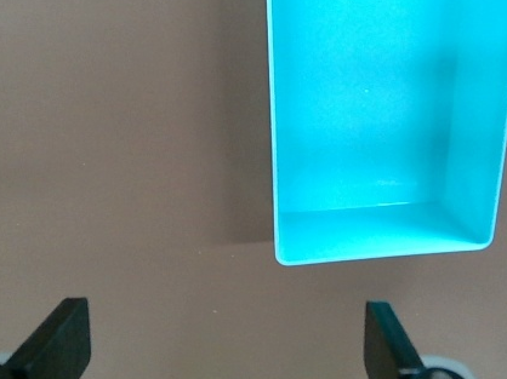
- For the hand to aim right at the turquoise bin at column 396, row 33, up or down according to its camera? Use a full sentence.
- Aiming the end effector at the turquoise bin requires, in the camera image, a move up.
- What advance is still needed to bring the fingertips level with the turquoise bin? Use a full sentence.
- Along the tool axis, the turquoise bin sits beyond the tool tip by 38.8 centimetres.
- sideways offset the turquoise bin vs gripper
Use a full sentence.
- In the left-right direction, the turquoise bin is displaced from the claw by 16.7 centimetres to the right.
